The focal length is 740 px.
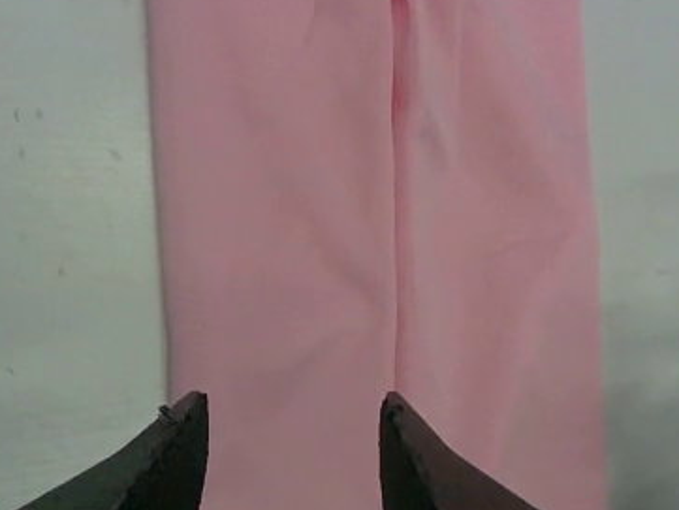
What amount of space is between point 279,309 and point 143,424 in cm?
7.3

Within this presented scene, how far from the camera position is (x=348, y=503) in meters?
0.328

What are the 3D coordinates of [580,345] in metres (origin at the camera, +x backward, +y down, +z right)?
(-0.390, 0.048, 0.129)

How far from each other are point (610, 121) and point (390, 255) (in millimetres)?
157

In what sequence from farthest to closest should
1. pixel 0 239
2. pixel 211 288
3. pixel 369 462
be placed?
pixel 369 462 → pixel 211 288 → pixel 0 239

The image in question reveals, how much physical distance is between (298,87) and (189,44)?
4.9 centimetres

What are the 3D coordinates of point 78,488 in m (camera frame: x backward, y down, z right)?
(-0.094, 0.031, -0.035)

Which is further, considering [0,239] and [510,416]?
[510,416]

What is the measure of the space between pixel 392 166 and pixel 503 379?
119 millimetres

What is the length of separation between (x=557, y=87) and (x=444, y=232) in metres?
0.103

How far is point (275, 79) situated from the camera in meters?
0.315

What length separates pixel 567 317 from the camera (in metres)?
0.386

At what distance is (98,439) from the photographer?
0.282 metres

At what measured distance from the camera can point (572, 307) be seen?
1.275 ft

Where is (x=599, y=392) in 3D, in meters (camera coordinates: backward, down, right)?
(-0.397, 0.075, 0.142)

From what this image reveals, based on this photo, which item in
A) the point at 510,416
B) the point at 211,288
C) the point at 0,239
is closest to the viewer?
the point at 0,239

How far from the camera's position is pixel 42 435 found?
0.272 metres

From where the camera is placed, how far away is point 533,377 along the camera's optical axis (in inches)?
14.73

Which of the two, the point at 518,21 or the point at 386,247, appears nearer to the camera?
the point at 386,247

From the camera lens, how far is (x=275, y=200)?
0.314 m

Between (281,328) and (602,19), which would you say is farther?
(602,19)

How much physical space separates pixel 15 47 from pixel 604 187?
29.3 centimetres

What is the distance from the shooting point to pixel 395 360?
0.335m
